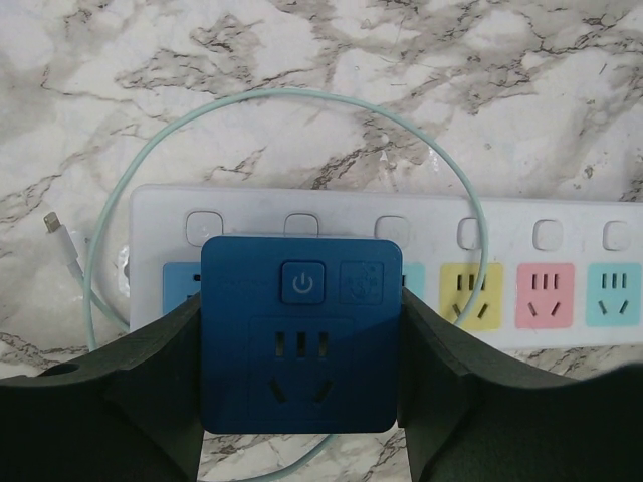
Query: Distance of the surface at [51, 78] from the lens, in mm?
Result: 178
Query: How much is the distance from the surface at [45, 381] to the surface at [51, 78], in mm?
Result: 172
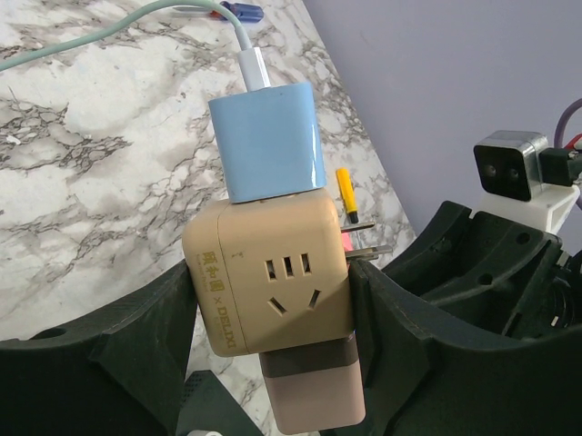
Query: Distance of the surface at [480, 100] from the lens, in mm?
Result: 682
Query: How much is the distance from the surface at [272, 181] to the surface at [322, 384], in mm?
Result: 86
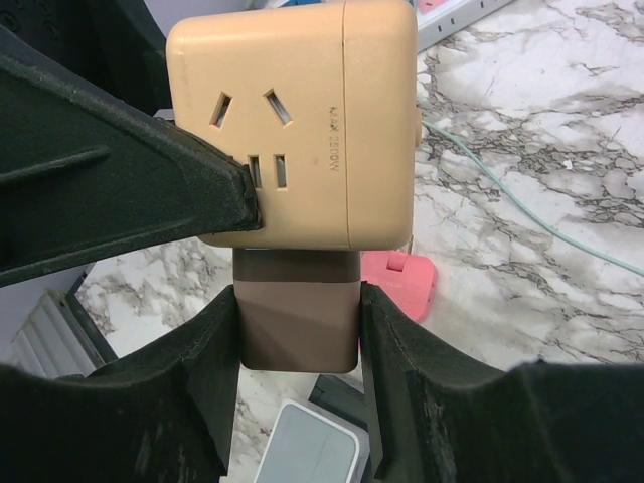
Query: Distance of the surface at [18, 217] from the lens, in mm?
Result: 97
Query: How much is the distance from the surface at [420, 311] to the surface at [21, 261], in mm?
Result: 259
